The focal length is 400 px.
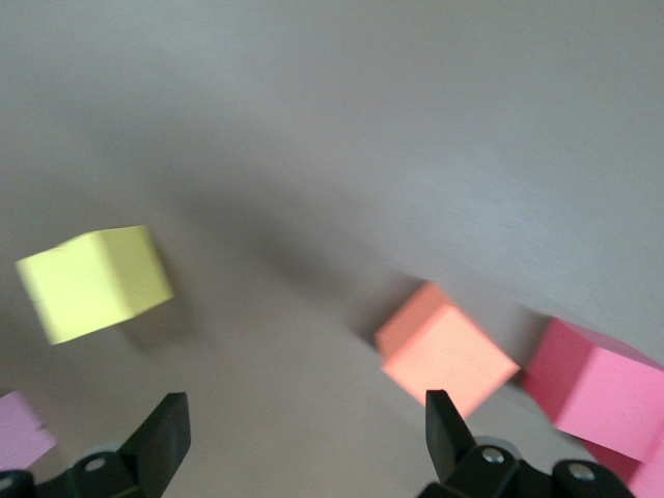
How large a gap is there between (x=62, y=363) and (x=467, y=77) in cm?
39.5

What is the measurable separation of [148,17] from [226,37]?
0.201ft

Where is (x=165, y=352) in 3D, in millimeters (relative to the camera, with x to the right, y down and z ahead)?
(-139, 83, 328)

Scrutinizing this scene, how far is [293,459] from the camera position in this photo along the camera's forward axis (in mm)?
330

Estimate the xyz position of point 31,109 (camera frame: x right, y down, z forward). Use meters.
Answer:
(-0.237, -0.110, 0.311)

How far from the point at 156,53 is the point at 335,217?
7.16 inches

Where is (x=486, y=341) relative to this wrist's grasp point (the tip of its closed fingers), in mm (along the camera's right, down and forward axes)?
(102, -5, 76)

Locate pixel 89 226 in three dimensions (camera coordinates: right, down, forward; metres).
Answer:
(-0.196, -0.019, 0.320)

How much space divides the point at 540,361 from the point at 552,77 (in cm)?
20.2

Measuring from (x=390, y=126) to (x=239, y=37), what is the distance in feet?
0.420

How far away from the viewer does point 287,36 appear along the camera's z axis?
11.34 inches

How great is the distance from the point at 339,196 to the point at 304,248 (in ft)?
0.156

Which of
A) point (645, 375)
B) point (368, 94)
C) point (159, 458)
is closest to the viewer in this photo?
point (159, 458)

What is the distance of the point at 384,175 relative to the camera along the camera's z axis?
0.295m

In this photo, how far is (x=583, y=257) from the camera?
11.44 inches

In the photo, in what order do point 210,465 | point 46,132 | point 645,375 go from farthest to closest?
1. point 210,465
2. point 46,132
3. point 645,375

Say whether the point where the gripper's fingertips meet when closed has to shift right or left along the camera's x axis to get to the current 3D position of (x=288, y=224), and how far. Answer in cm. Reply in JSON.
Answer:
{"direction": "left", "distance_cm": 2.4}

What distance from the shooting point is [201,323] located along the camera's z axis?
0.322 m

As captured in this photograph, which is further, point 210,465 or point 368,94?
point 210,465

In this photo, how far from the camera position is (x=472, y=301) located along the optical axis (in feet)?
0.990

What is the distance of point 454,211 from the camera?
11.58 inches

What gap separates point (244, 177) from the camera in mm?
304

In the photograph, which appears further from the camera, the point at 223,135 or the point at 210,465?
the point at 210,465

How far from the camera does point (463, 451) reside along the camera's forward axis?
0.112 meters

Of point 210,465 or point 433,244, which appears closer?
point 433,244

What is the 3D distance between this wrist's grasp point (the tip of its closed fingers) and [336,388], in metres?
0.164

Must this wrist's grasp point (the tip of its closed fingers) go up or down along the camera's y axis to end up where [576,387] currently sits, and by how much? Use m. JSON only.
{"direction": "down", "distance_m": 0.024}
